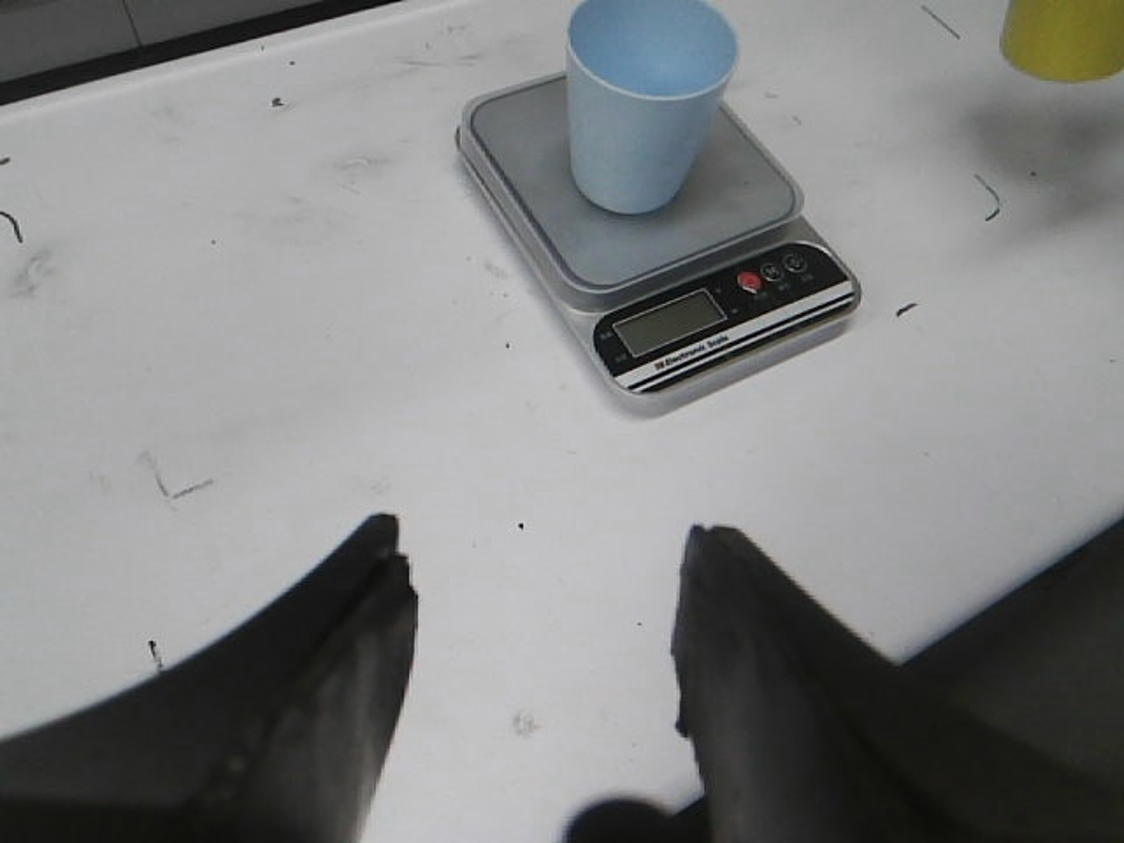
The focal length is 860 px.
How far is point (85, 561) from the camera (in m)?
0.35
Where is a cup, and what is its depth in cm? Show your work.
Position in the image: (647, 106)
Endpoints: (568, 108), (717, 108)
Apparent size = 717 − 568 = 149 px
Physical size ≈ 6.6 cm
Depth = focal length × physical size ÷ apparent size = 860 × 6.6 ÷ 149 = 38.1 cm
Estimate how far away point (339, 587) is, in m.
0.09
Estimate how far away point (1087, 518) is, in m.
0.40
